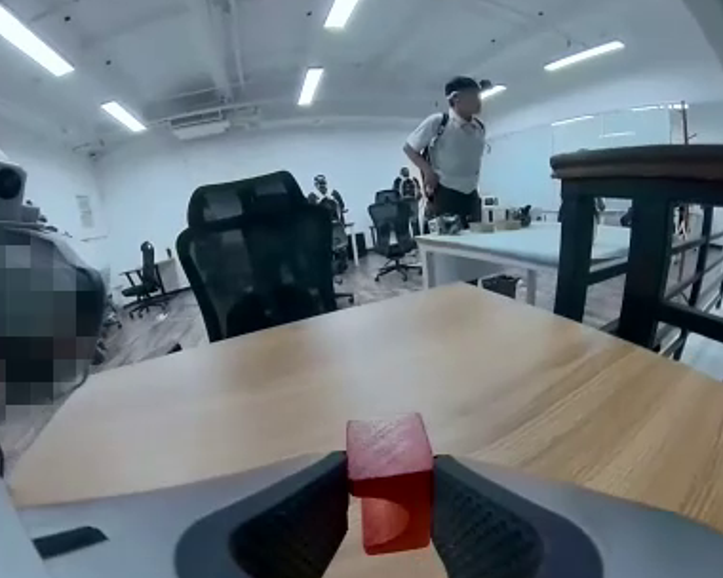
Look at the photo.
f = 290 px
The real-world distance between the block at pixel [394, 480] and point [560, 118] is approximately 5905 mm.
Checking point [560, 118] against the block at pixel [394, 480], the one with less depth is the block at pixel [394, 480].
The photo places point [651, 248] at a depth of 319 mm.
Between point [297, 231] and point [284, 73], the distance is 4849 mm.
